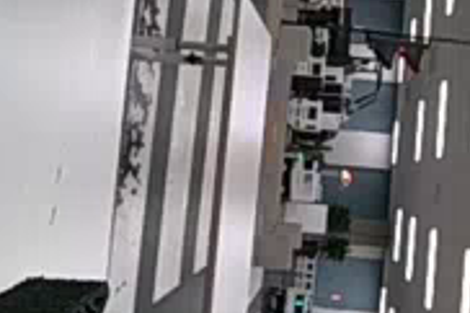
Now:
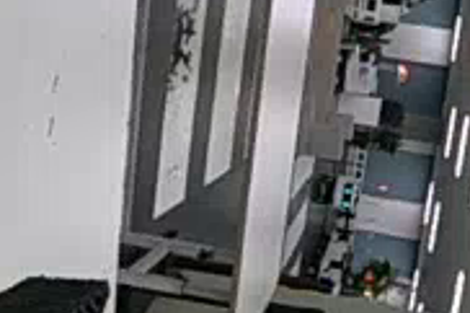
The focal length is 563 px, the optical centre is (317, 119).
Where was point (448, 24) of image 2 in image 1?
[386, 129]
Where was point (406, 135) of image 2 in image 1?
[354, 241]
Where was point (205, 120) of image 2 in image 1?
[153, 233]
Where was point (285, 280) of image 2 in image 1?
out of view
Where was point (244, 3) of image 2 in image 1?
[190, 115]
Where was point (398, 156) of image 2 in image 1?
[348, 263]
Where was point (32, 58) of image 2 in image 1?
[41, 151]
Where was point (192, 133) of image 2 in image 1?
[140, 247]
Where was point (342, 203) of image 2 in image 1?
out of view
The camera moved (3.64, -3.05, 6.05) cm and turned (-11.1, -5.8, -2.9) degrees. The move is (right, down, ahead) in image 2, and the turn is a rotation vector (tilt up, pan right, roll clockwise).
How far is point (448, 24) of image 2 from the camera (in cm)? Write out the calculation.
Same point in image 1: (386, 129)
Lens distortion: small
Corrected for the turn = (386, 129) rotated by (11.1, 5.8, 2.9) degrees = (449, 23)
Parallax in x = 449 - 448 = 1 px, too small to triangulate
Estimated depth ≈ 1289.6 cm
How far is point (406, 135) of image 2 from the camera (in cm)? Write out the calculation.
Same point in image 1: (354, 241)
Lens distortion: small
Corrected for the turn = (354, 241) rotated by (11.1, 5.8, 2.9) degrees = (407, 134)
Parallax in x = 407 - 406 = 1 px, too small to triangulate
Estimated depth ≈ 1339.3 cm
